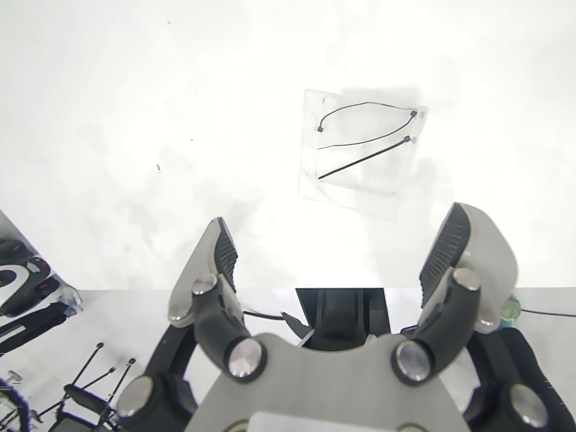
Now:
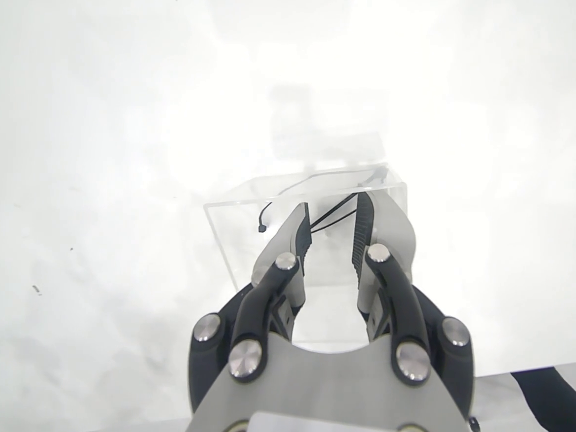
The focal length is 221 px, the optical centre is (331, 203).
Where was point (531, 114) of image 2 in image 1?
[540, 77]
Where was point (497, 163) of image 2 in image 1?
[507, 113]
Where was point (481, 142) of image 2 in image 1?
[499, 94]
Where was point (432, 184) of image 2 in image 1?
[456, 124]
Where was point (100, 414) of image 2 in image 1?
[173, 276]
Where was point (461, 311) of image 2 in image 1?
hidden
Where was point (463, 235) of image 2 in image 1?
[470, 167]
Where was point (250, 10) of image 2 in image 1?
out of view
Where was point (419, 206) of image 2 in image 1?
[442, 140]
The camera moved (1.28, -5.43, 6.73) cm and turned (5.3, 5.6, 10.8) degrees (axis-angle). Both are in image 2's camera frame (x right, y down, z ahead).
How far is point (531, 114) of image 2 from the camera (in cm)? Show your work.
Match in image 1: (540, 77)
Lens distortion: small
Corrected for the turn = (540, 77) rotated by (-5.3, -5.6, -10.8) degrees = (472, 81)
Disparity in x = 472 − 531 = -59 px
Pixels from centre = 472 − 331 = 141 px
Depth = (focal length × move right − pixels from centre × move ahead) ÷ disparity = (221 × 1.28 − 141 × 6.73) ÷ (-59) = (282.88 − 948.93) ÷ (-59) = -666.05 ÷ (-59) = 11.3 cm
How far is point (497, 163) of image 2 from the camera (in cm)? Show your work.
Match in image 1: (507, 113)
Lens distortion: small
Corrected for the turn = (507, 113) rotated by (-5.3, -5.6, -10.8) degrees = (453, 115)
Disparity in y = 115 − 163 = -48 px
Pixels from centre = 115 − 203 = -88 px
Depth = (focal length × move down − pixels from centre × move ahead) ÷ disparity = (221 × (-5.43) − (-88) × 6.73) ÷ (-48) = (-1200.03 − (-592.24)) ÷ (-48) = -607.79 ÷ (-48) = 12.7 cm
